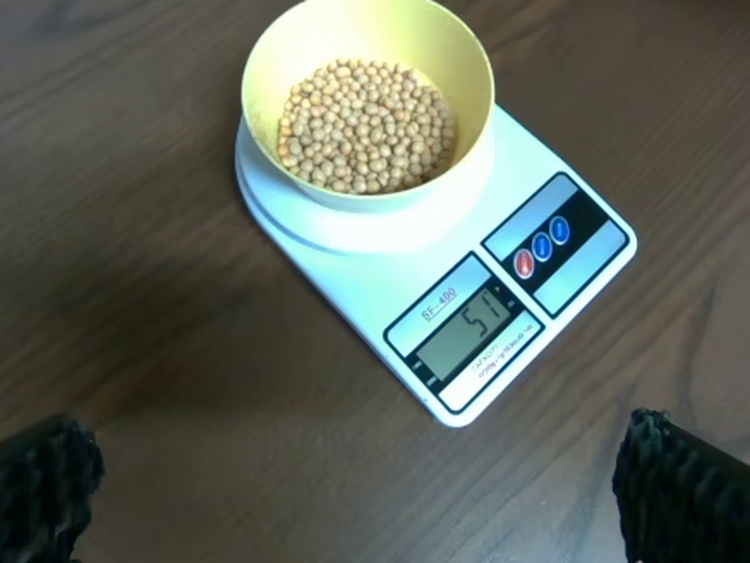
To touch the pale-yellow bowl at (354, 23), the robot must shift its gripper 0.3 centimetres to the left, 5.3 centimetres up and 24.9 centimetres forward.
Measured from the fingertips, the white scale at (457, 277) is 20.5 centimetres away.
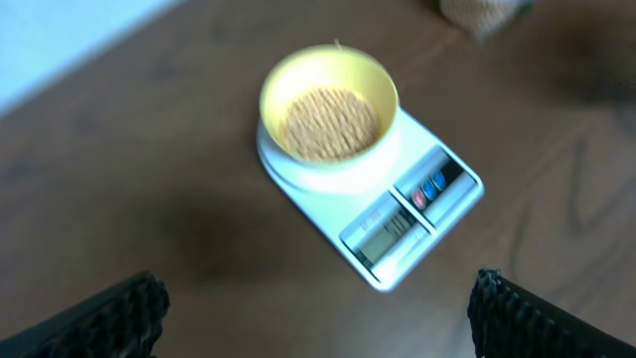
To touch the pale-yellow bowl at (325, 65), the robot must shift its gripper 0.5 centimetres to the right, 3.4 centimetres up and 25.9 centimetres forward.
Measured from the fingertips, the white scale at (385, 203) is 21.9 centimetres away.
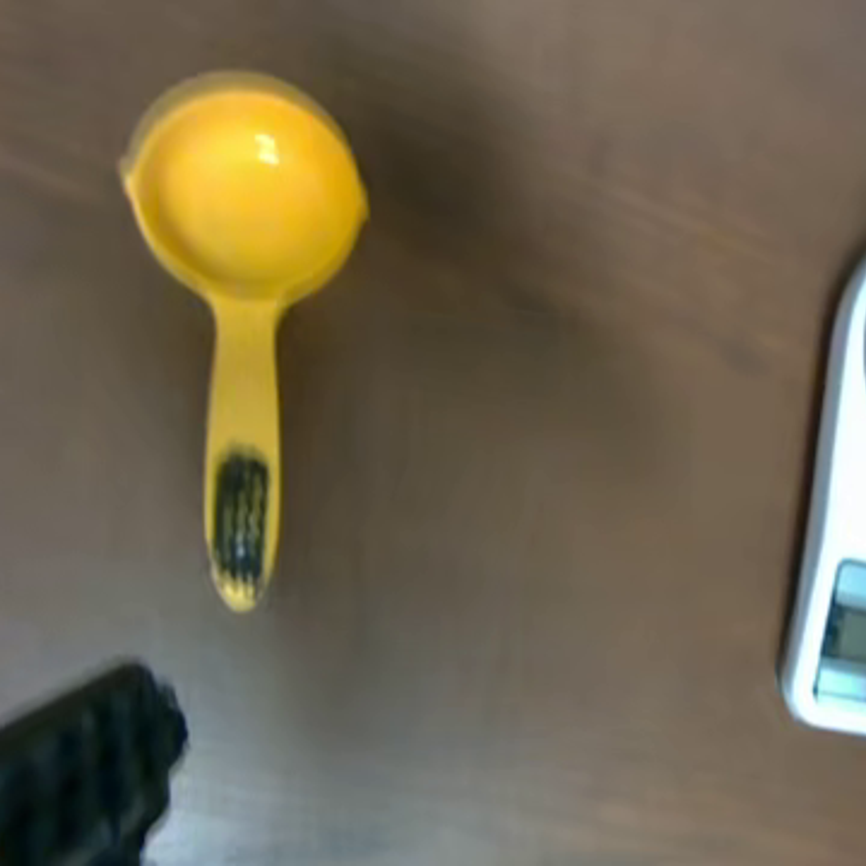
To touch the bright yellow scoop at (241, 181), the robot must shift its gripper 9.7 centimetres to the left, 3.6 centimetres up and 18.3 centimetres forward.
